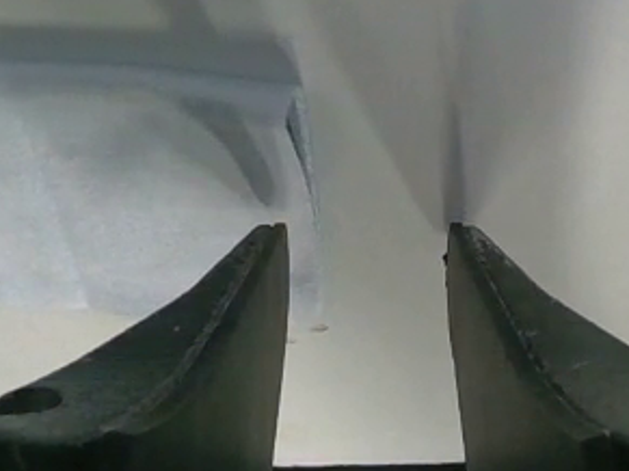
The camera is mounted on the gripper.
Estimate depth: the spot at x=100, y=405. (in metres) Leave out the unit. Answer: 0.078
Estimate depth: the spot at x=567, y=156. (in metres) Leave out the unit. Answer: 0.137
Estimate depth: the spot at x=228, y=409. (in metres) Leave out the unit. Answer: 0.094
Estimate depth: the spot at x=576, y=405. (in metres) Leave out the unit. Answer: 0.074
Estimate depth: the spot at x=589, y=420. (in metres) Leave out the unit. Answer: 0.069
Estimate depth: the spot at x=621, y=329. (in metres) Leave out the unit. Answer: 0.164
Tell me how far into the scene the spot at x=338, y=189 sits, measured from the camera. (in metres) Leave out the unit. Answer: 0.154
Tell me the distance between the spot at x=576, y=405 and the spot at x=621, y=329. (in metres) Leave out the unit. Answer: 0.098
